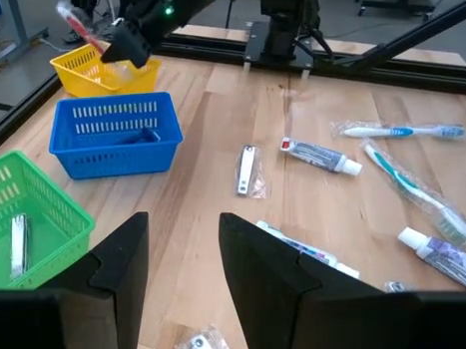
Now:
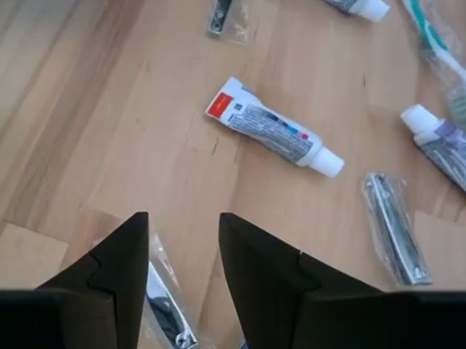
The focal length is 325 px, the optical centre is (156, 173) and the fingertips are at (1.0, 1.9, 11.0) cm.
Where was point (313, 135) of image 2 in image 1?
[329, 254]
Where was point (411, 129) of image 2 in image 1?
[410, 246]
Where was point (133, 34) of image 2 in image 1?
[186, 198]
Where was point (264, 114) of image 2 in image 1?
[288, 242]
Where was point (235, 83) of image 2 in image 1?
[263, 224]
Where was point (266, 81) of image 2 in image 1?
[286, 221]
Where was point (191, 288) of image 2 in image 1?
out of view
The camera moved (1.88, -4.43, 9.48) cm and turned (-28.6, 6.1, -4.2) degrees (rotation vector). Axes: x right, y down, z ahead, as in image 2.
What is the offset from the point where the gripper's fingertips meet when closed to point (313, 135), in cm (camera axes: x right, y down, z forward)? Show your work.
Same point in image 1: (329, 254)
Lens distortion: small, but there's too little parallax to triangulate reliably
Depth by eye ≈ 22.4 cm
Right of the camera ≈ 11.0 cm
Down from the camera ≈ -2.7 cm
From the fingertips = (right, down, depth) − fingertips = (11.0, -2.7, 22.4) − (1.0, 1.9, 11.0) = (10.0, -4.6, 11.4) cm
If I closed now, would that point be between the fingertips? no
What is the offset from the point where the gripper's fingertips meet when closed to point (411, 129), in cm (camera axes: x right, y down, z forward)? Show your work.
Same point in image 1: (410, 246)
Lens distortion: small
Without the rotation = (410, 246) rotated by (28.6, -6.1, 4.2) degrees = (359, 97)
Shift in x = 359 − 411 = -52 px
Pixels from centre = 359 − 156 = 203 px
Depth = (focal length × move right − pixels from centre × move ahead) ÷ shift = (325 × 1.88 − 203 × 9.48) ÷ (-52) = (611 − 1924.44) ÷ (-52) = -1313.44 ÷ (-52) = 25.3 cm
Right of the camera ≈ 20.2 cm
Down from the camera ≈ -3.5 cm
From the fingertips = (right, down, depth) − fingertips = (20.2, -3.5, 25.3) − (1.0, 1.9, 11.0) = (19.2, -5.4, 14.3) cm
If I closed now, would that point be between the fingertips? no
